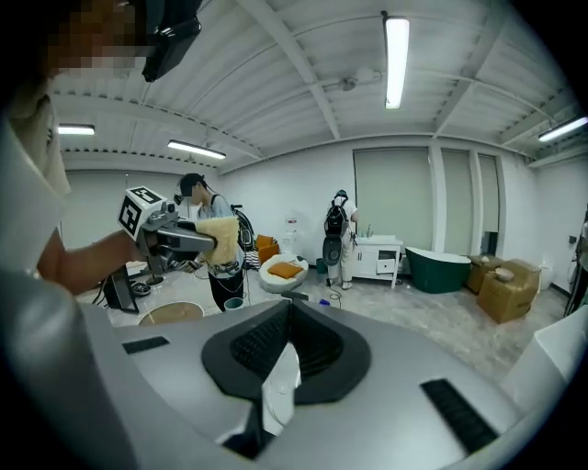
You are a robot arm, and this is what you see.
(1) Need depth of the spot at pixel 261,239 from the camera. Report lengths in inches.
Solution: 139.6 inches
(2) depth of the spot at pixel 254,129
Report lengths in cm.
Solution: 227.2 centimetres
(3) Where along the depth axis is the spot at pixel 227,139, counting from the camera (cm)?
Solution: 231.7 centimetres
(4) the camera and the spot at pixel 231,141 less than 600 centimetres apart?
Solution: yes
